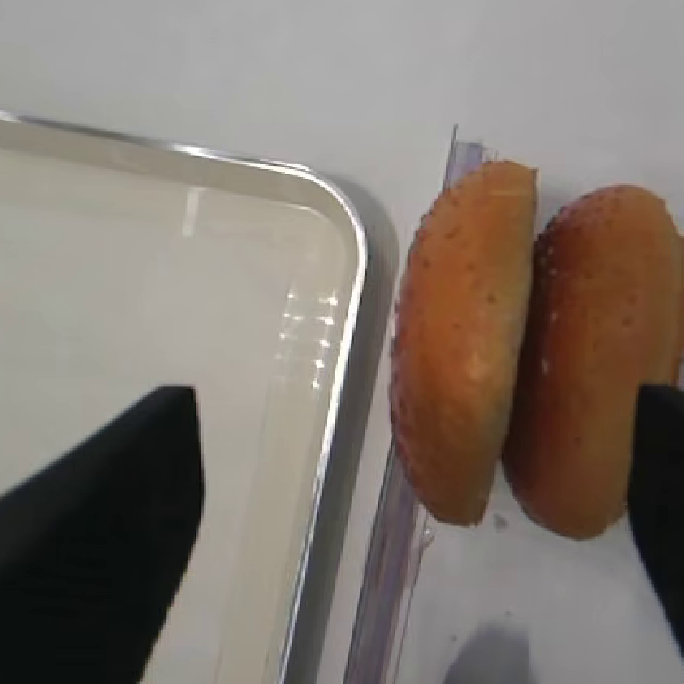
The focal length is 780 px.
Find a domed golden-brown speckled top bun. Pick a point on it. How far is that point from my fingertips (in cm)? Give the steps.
Where the fingertips would meet: pixel (414, 435), depth ≈ 12.2 cm
Domed golden-brown speckled top bun: pixel (464, 292), depth ≈ 16.6 cm
Forward = object depth - fingertip depth = 16.6 - 12.2 = 4.4 cm
Right of the fingertips ≈ 1.0 cm
Down from the fingertips ≈ -2.2 cm
Straight-line distance = √(forward² + right² + down²) = √(4.4² + 1.0² + (-2.2)²) = 5.0 cm
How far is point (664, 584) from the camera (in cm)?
10.9
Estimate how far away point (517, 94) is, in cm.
27.7
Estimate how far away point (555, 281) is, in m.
0.191
